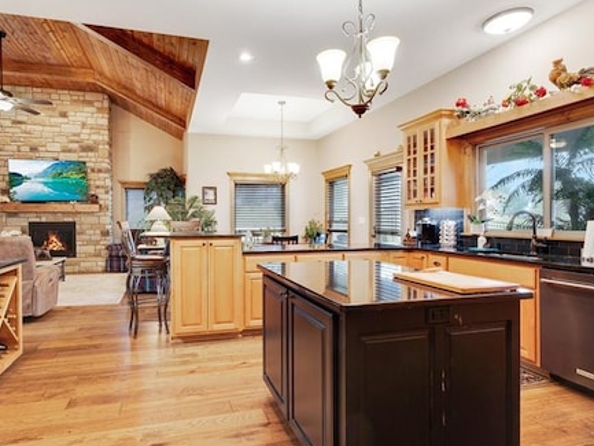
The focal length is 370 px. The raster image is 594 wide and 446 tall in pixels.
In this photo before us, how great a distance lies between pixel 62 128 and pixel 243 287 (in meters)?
7.16

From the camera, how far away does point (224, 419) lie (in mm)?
2304

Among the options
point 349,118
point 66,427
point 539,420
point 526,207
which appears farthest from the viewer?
point 349,118

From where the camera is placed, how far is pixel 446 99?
4.80 m

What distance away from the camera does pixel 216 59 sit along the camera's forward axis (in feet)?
13.2

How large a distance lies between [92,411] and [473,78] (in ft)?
15.8

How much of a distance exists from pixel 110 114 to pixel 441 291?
9651mm

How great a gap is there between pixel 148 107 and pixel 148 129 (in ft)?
5.78

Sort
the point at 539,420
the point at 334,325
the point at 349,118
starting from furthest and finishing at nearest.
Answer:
the point at 349,118, the point at 539,420, the point at 334,325

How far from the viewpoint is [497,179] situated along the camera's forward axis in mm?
4379

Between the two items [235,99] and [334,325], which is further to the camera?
[235,99]

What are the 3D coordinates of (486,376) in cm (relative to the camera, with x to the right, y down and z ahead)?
(79, 65, 170)

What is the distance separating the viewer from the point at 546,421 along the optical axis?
249 centimetres

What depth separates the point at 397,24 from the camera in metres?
3.47

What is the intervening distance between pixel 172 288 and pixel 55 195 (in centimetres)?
629

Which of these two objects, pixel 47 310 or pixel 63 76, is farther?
pixel 63 76

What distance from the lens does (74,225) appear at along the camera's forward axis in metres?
8.25

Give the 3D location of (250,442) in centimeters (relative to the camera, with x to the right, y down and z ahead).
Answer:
(-27, 123, 209)

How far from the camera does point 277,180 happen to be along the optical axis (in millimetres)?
8155

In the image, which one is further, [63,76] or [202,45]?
[63,76]

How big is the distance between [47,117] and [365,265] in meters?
8.81

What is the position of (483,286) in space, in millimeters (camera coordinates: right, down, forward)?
(780, 267, 1701)

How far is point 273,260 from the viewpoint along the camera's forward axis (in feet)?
13.3
